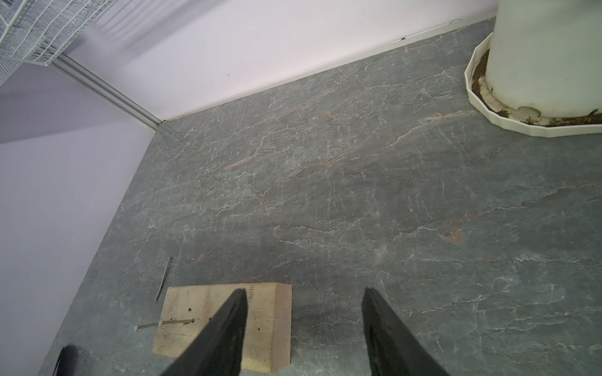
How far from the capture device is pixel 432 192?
251mm

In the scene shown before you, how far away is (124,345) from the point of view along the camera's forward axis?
1.243 feet

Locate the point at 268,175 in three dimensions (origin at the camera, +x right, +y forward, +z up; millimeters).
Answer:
(-62, 384, 13)

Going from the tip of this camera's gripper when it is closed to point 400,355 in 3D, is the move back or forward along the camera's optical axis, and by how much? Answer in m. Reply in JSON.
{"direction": "back", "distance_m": 0.034}

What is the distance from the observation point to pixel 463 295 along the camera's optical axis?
203mm

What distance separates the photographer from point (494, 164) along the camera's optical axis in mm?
234

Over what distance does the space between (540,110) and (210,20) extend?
54.1 cm

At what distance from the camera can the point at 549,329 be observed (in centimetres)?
17.1

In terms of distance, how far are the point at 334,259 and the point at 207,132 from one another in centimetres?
44.8

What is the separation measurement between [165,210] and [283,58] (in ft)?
1.39

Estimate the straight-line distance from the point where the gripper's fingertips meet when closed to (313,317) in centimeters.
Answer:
18.8

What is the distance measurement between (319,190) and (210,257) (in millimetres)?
221

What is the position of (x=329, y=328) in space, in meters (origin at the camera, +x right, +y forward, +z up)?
(0.030, 0.242, -0.155)

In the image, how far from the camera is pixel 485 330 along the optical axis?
18.7 cm

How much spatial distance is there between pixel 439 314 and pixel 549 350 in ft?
0.24

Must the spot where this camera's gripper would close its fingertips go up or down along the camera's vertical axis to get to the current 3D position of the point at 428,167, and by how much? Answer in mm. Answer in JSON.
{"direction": "up", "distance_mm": 68}

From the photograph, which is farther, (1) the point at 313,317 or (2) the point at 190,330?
(2) the point at 190,330

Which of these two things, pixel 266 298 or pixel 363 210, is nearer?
pixel 266 298

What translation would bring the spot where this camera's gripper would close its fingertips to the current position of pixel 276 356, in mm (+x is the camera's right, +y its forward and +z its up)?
(-29, 130, -123)

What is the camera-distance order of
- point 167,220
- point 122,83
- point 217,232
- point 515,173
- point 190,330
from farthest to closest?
point 122,83 → point 167,220 → point 217,232 → point 190,330 → point 515,173

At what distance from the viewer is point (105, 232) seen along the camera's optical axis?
24.03 inches

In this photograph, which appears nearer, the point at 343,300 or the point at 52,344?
the point at 343,300

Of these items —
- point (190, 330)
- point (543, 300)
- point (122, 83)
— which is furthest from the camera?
point (122, 83)

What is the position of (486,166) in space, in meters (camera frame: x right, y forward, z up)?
(0.206, 0.237, 0.017)

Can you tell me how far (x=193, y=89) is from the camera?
0.60 meters

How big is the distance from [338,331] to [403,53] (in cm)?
40.0

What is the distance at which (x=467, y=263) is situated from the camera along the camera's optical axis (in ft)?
0.69
